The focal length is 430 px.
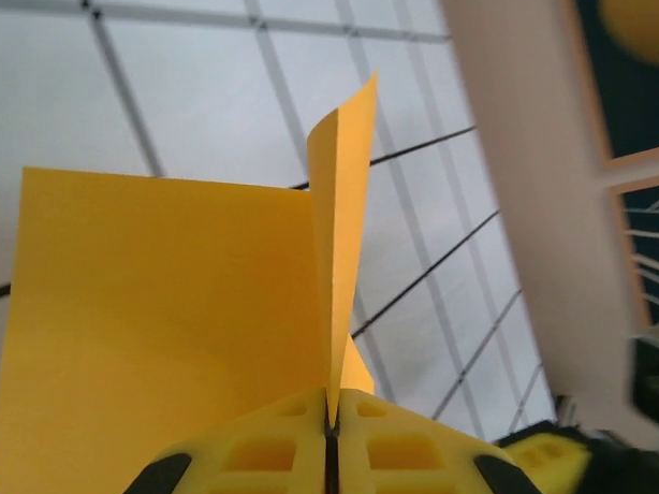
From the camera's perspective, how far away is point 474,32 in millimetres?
524

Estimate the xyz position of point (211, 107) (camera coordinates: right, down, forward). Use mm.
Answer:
(-60, -71, 218)

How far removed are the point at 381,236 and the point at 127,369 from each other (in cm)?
20.0

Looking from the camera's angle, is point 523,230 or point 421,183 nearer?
point 421,183

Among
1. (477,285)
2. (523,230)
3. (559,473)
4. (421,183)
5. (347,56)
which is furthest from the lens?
(523,230)

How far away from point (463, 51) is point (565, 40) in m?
0.113

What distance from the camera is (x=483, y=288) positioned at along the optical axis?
0.434 m

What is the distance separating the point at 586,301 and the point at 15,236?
0.607 m

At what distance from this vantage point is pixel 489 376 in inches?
16.21

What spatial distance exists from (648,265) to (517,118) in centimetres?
23.5

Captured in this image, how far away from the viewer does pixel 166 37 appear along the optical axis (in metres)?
0.205

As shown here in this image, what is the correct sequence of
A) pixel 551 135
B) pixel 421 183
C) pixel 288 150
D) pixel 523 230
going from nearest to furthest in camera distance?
pixel 288 150
pixel 421 183
pixel 551 135
pixel 523 230

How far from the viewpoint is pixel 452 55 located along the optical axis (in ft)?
1.545

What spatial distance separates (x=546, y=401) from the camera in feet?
1.714

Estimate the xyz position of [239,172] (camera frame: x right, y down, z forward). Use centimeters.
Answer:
(-4.7, -3.9, 22.5)

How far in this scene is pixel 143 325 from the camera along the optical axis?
6.29 inches

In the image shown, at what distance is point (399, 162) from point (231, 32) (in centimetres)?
16.7

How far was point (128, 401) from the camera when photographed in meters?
0.156

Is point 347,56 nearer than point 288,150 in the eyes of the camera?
No

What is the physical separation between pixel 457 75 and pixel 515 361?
1.061 feet

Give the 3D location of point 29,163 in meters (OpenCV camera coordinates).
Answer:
(-0.110, -0.030, 0.153)

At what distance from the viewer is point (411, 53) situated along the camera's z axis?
1.304ft

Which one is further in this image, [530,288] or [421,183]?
[530,288]
